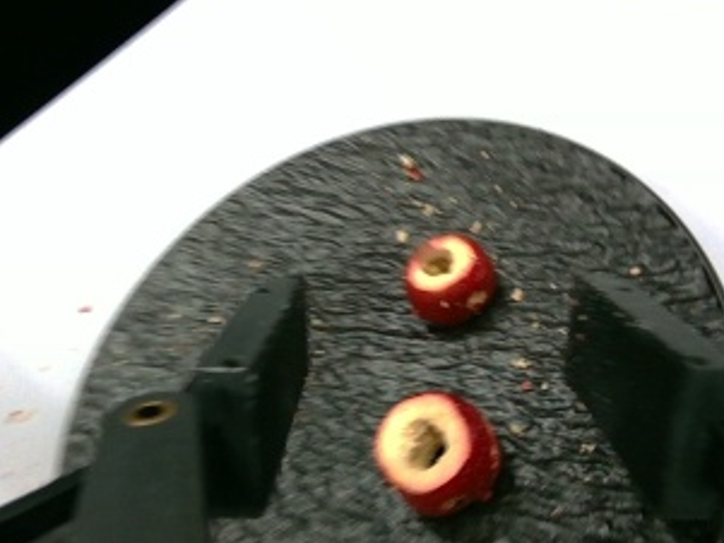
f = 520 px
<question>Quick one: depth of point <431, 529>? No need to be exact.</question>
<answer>134 millimetres.</answer>
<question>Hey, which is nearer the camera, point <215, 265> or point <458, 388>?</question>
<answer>Point <458, 388>.</answer>
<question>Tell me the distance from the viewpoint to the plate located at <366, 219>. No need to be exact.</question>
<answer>206 millimetres.</answer>
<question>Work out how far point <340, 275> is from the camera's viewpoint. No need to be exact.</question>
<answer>197 millimetres.</answer>
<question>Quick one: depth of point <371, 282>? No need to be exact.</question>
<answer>190 millimetres.</answer>
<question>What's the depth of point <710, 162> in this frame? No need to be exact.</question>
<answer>177 millimetres.</answer>
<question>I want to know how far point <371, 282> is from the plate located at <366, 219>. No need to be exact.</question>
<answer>29 millimetres.</answer>
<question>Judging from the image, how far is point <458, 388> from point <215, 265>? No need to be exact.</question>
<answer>114 millimetres.</answer>
